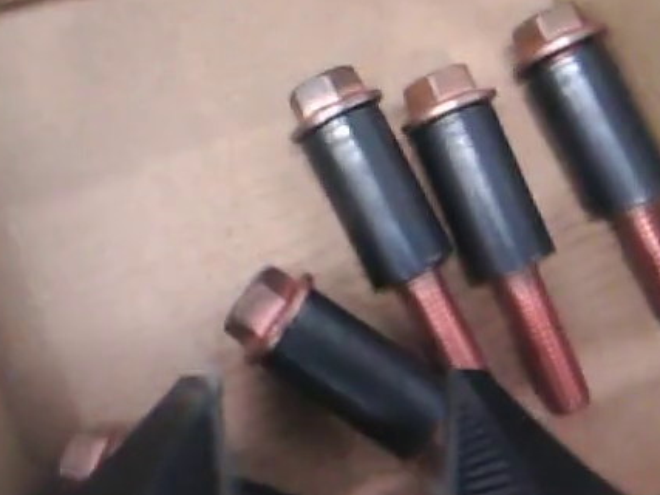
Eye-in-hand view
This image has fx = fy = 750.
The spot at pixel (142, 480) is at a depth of 8 centimeters.
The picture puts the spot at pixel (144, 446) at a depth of 9 centimeters.
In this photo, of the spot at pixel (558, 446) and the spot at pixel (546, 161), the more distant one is the spot at pixel (546, 161).
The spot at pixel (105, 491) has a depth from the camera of 8 centimeters.
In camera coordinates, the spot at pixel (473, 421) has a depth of 10 centimeters.
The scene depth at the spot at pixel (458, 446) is 11 centimeters.
